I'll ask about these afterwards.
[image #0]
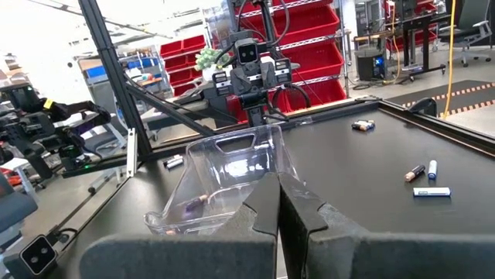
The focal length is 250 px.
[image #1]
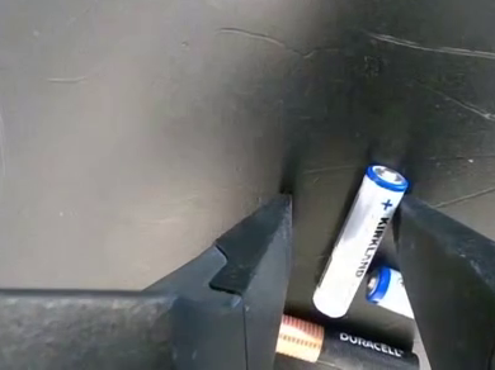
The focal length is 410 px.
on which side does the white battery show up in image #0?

Right

